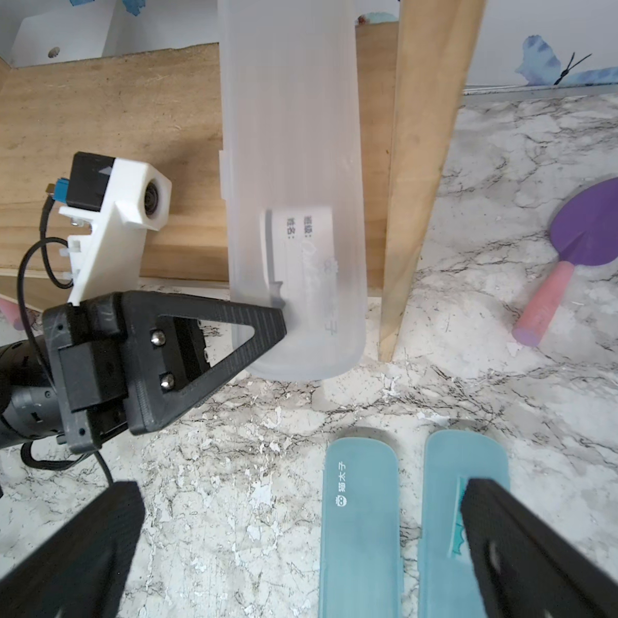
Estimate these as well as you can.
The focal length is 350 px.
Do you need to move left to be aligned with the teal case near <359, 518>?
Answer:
no
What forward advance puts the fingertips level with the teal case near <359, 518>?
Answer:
156 millimetres
